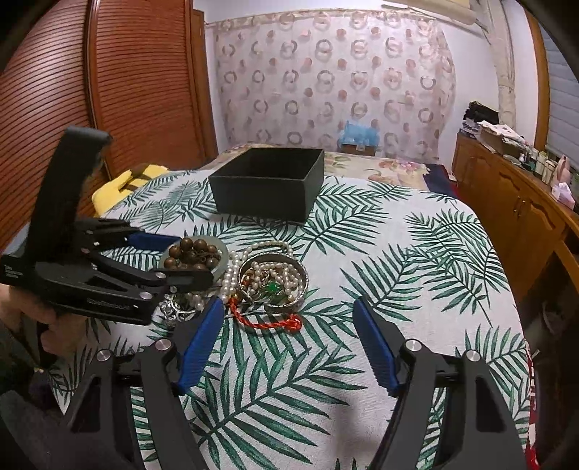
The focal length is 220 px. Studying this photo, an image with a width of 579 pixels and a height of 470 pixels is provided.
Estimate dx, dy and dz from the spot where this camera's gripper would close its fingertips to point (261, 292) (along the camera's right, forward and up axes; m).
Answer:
(-0.023, 0.048, -0.003)

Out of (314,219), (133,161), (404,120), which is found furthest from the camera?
(404,120)

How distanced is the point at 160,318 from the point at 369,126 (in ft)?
7.058

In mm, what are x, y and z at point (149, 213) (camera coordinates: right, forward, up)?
(-236, 325, 52)

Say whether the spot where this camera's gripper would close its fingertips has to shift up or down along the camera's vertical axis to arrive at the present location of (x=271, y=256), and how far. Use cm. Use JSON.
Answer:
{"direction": "up", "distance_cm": 2.5}

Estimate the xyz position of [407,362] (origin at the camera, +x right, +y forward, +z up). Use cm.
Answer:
(4.5, 6.6, -4.4)

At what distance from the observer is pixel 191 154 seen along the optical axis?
1224 millimetres

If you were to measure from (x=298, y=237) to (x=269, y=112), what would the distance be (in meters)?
2.117

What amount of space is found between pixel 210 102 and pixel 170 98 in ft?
3.891

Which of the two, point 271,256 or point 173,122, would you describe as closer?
point 271,256

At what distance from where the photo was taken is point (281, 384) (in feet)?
0.420

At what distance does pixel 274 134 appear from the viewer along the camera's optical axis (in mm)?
2049

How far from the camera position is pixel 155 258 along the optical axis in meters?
0.234

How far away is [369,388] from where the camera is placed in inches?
4.68

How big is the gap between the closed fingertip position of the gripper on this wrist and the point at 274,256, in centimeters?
7.9

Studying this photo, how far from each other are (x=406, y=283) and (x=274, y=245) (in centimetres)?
14.0

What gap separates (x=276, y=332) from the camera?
6.29 inches

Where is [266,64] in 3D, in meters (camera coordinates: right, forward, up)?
(-0.203, 1.593, 1.699)

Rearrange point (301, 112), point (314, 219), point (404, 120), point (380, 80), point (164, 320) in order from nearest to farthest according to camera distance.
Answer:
point (164, 320)
point (314, 219)
point (380, 80)
point (404, 120)
point (301, 112)

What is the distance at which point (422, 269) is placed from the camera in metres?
0.195

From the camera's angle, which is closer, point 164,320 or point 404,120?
point 164,320

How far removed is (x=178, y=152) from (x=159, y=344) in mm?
1335

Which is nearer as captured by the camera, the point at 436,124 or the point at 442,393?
the point at 442,393

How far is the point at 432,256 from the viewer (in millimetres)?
206

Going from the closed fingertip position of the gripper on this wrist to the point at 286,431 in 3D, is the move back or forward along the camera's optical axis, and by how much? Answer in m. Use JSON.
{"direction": "back", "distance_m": 0.028}

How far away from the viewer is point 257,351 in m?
0.148

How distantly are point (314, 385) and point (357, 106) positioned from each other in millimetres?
2151
